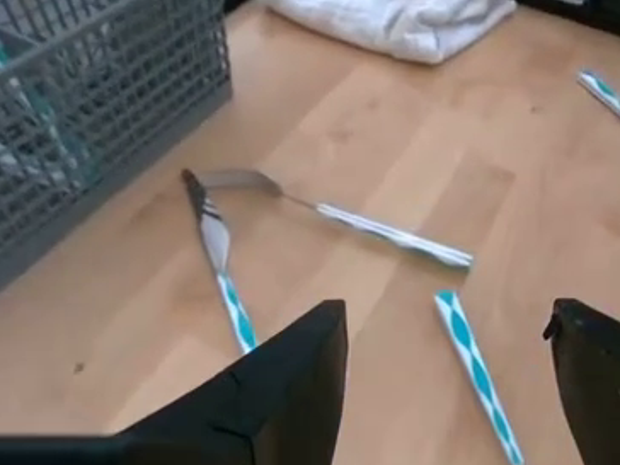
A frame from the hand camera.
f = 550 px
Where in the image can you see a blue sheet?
I'd need a view that shows the blue sheet, and this one doesn't.
